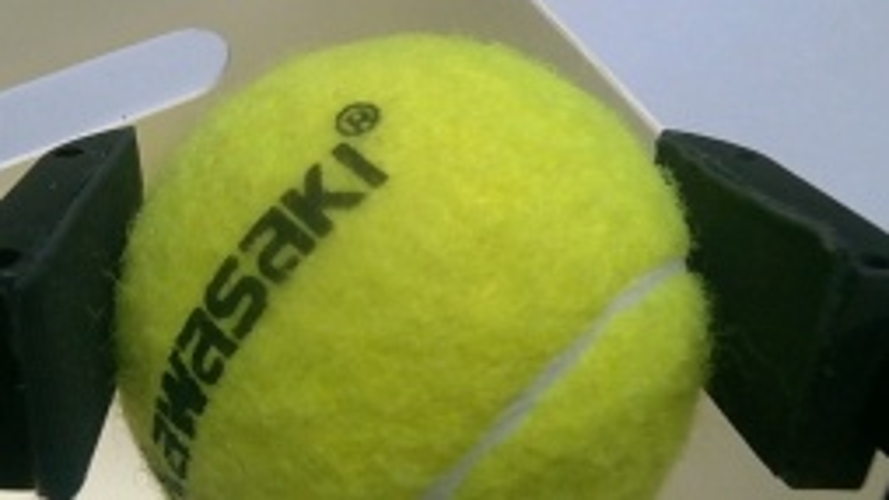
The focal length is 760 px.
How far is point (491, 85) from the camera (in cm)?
8.3
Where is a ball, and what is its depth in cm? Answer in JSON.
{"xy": [428, 354], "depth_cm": 7.1}
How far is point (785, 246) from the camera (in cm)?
8.4
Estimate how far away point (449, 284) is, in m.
0.071
